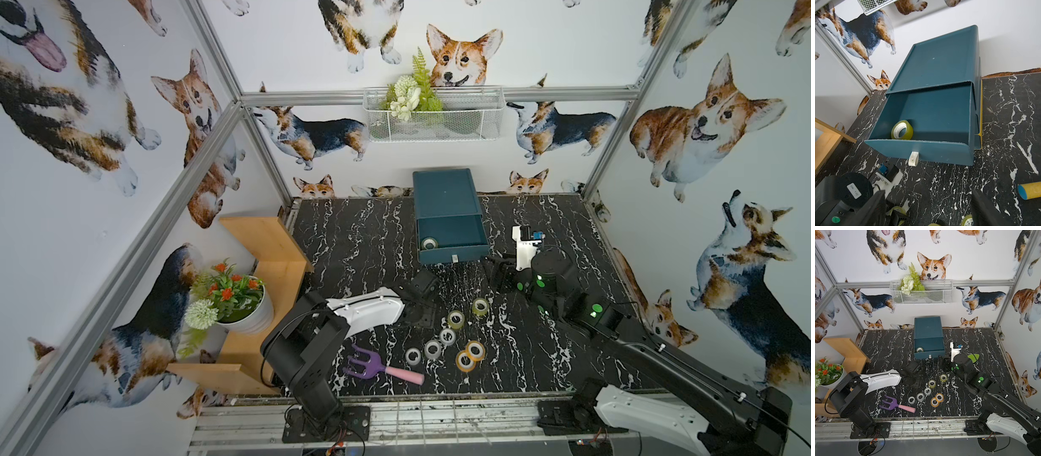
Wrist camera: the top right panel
the matching roll seen at (x=901, y=130) depth value: 31 cm
TCP lateral offset to the matching roll seen at (x=901, y=130): Left 6 cm
gripper advance to level with the drawer seen at (x=929, y=153): 11 cm
